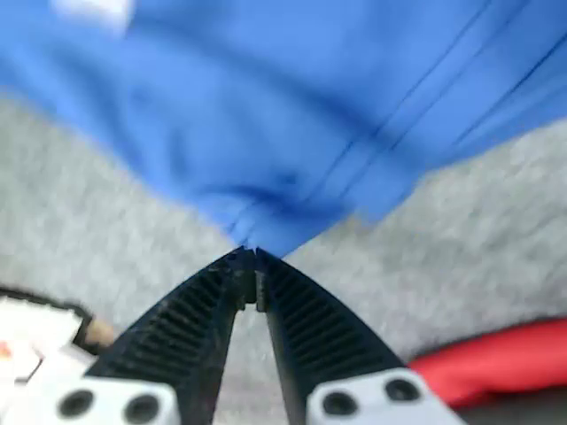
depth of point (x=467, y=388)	17.2 cm.
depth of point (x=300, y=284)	11.4 cm.
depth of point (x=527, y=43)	10.7 cm.
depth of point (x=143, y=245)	18.9 cm.
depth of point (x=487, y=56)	11.1 cm.
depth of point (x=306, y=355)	8.9 cm.
